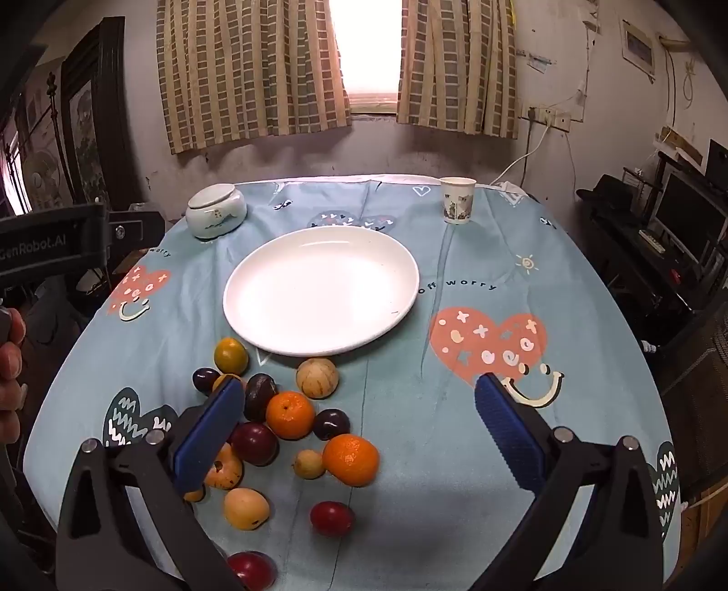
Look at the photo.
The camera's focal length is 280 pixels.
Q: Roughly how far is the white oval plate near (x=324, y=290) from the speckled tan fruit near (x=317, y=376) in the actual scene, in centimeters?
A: 14.9
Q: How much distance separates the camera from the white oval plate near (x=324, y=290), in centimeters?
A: 37.5
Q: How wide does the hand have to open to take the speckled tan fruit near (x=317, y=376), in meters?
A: 0.041
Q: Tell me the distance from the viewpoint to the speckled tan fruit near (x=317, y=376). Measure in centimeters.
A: 25.2
